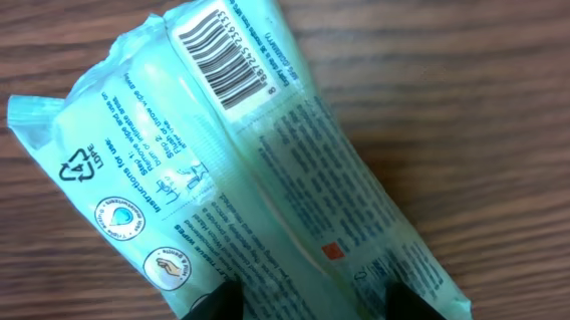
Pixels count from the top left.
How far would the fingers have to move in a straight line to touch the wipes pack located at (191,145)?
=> Distance from the claw tips to the wipes pack located at (191,145) is estimated at 5.6 cm.
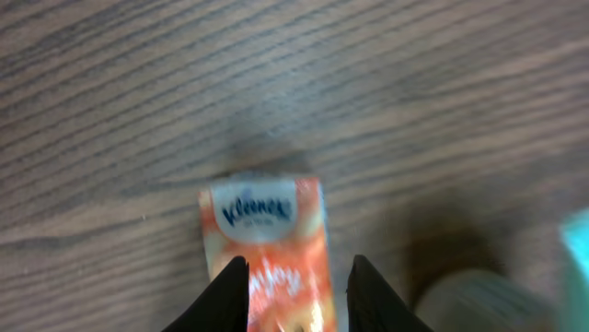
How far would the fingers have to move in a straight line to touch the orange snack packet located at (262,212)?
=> Distance from the claw tips to the orange snack packet located at (262,212) is estimated at 3.5 cm.
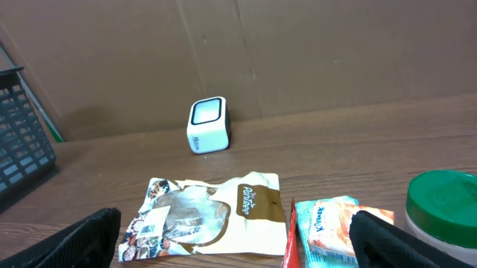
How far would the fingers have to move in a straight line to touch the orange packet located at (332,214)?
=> Distance from the claw tips to the orange packet located at (332,214) is estimated at 18.5 cm.
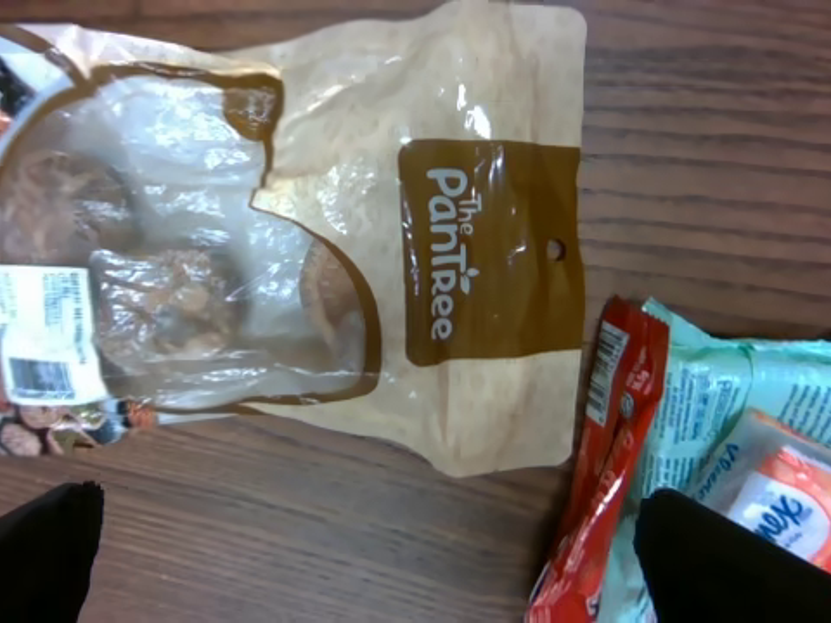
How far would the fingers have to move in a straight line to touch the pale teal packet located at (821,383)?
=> Distance from the claw tips to the pale teal packet located at (821,383) is estimated at 14.6 cm.
